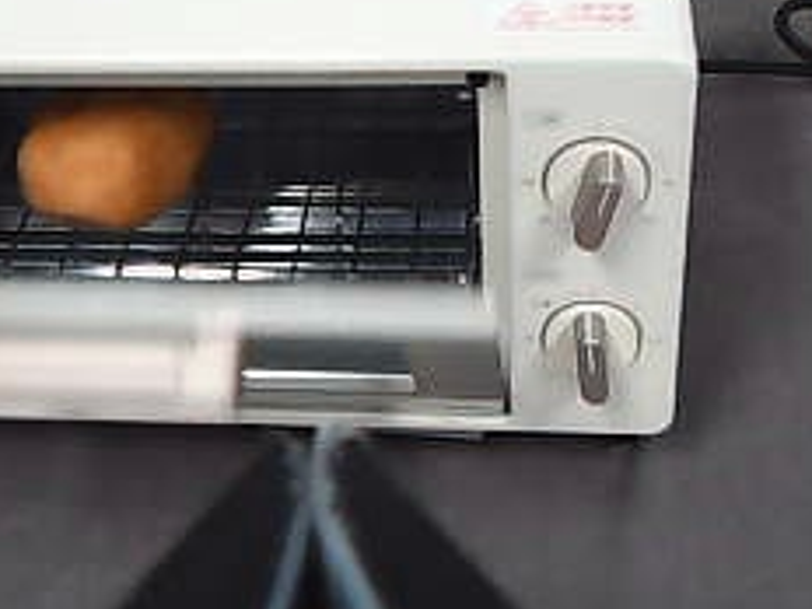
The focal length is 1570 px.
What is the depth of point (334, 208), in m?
0.693
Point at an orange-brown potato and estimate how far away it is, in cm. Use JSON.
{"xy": [106, 155], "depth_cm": 59.7}
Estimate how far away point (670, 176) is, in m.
0.550
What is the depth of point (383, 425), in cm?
64.7
